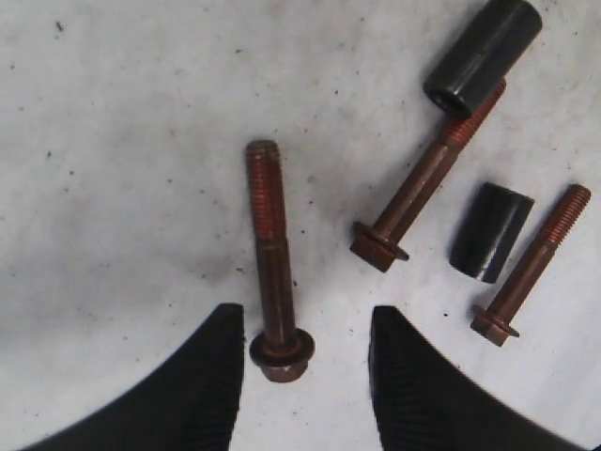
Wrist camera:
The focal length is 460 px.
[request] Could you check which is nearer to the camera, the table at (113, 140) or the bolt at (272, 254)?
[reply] That would be the table.
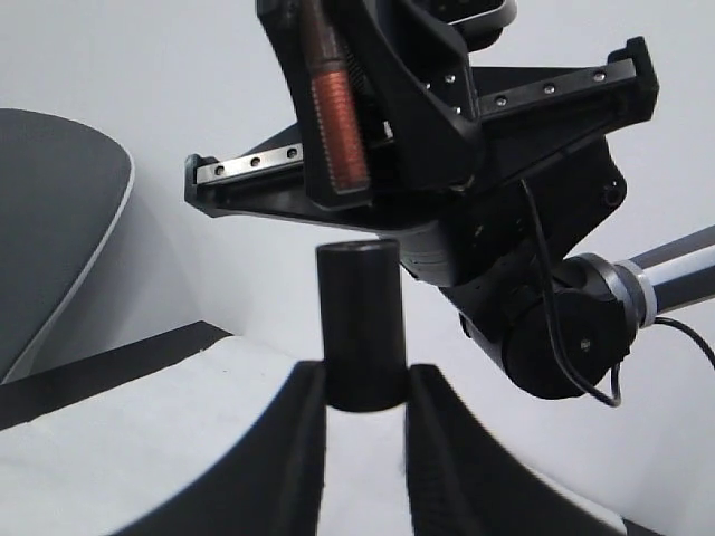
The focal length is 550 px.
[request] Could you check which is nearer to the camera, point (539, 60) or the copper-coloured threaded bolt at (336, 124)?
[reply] That would be the copper-coloured threaded bolt at (336, 124).
